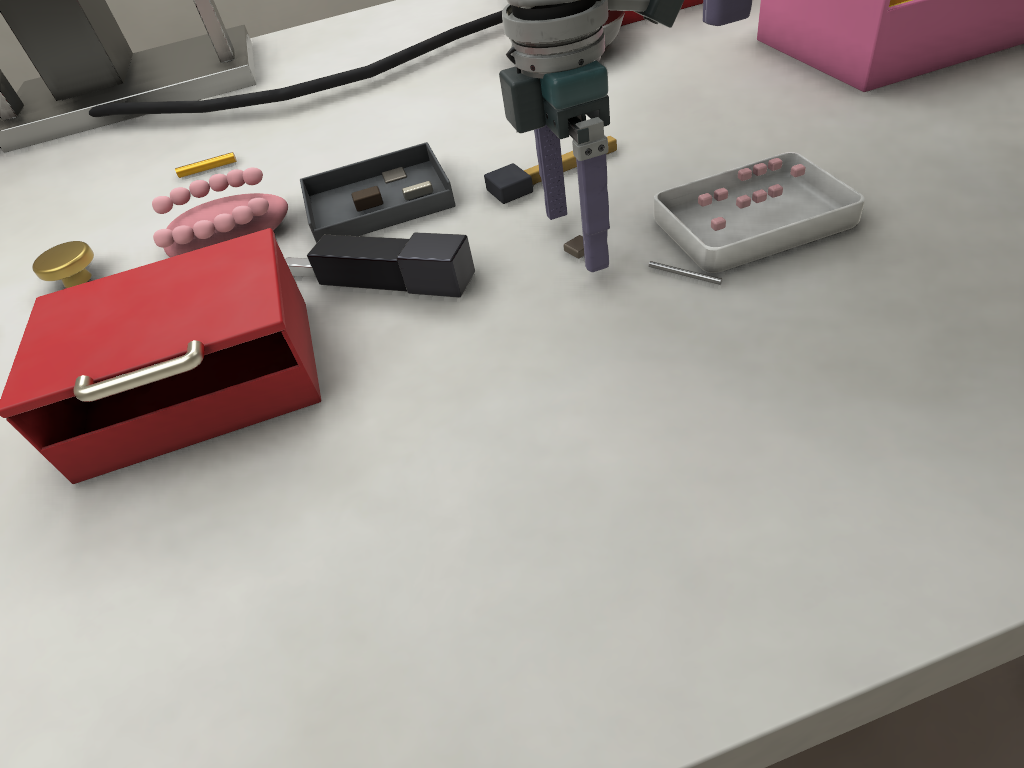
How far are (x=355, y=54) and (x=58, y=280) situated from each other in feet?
1.920

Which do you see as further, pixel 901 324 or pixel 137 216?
pixel 137 216

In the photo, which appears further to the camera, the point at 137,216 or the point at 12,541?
the point at 137,216

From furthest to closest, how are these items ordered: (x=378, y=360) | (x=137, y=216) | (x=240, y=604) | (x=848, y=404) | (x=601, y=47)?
(x=137, y=216) > (x=378, y=360) > (x=601, y=47) > (x=848, y=404) > (x=240, y=604)

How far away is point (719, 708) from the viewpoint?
305mm

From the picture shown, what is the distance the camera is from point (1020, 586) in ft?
1.059

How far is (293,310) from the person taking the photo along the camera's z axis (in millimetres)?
500

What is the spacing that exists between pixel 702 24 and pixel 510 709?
0.910 meters

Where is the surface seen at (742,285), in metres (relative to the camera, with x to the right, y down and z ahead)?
(0.177, -0.076, 0.511)

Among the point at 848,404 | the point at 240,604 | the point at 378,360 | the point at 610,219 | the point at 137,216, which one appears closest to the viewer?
the point at 240,604

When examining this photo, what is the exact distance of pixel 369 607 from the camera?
36.7 centimetres

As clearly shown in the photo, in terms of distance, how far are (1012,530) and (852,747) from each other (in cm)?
75.5

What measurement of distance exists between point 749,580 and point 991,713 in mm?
876

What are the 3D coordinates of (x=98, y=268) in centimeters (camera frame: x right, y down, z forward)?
(-42.2, -11.8, 68.0)

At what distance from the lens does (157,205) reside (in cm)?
65.5

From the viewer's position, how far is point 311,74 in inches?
39.39

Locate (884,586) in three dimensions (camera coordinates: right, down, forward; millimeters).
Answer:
(186, 101, 333)

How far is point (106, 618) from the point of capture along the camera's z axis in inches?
15.24

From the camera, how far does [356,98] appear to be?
0.904 meters

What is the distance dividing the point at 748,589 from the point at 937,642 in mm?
85

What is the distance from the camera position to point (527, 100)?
459 mm

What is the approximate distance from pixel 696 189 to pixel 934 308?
0.703 feet

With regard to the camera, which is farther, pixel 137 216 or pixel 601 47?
pixel 137 216
